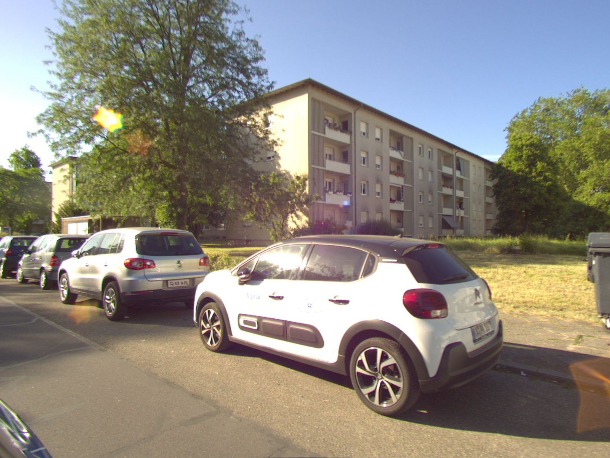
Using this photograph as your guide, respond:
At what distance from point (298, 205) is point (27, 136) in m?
15.4

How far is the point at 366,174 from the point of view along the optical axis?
1431 inches

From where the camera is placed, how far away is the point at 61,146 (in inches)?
750

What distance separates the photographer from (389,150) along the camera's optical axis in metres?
40.0

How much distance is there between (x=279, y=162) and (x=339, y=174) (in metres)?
5.50

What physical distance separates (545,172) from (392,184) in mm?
15531

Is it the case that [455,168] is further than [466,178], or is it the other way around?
[466,178]

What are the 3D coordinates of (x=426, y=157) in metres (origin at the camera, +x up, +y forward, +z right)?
(8.49, 46.24, 14.87)

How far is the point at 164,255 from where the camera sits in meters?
6.73

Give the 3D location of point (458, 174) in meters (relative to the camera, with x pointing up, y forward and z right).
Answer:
(7.54, 54.17, 21.96)

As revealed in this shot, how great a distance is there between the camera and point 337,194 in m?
33.0

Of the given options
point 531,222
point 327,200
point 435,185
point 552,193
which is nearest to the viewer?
point 327,200

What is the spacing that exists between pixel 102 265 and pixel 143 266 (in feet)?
3.40

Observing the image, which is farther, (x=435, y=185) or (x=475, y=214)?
(x=475, y=214)

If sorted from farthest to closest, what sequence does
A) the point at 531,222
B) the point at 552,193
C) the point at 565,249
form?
the point at 531,222
the point at 552,193
the point at 565,249

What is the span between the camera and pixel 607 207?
29.1 meters

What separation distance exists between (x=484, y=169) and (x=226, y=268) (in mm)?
66851

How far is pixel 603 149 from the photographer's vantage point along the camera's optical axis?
51112 mm

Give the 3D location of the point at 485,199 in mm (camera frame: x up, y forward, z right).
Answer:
(4753, 63227, 30135)

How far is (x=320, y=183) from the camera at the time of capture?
104ft

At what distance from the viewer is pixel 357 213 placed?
115ft

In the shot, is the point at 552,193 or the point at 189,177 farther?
the point at 552,193

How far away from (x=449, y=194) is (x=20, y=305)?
50919 mm
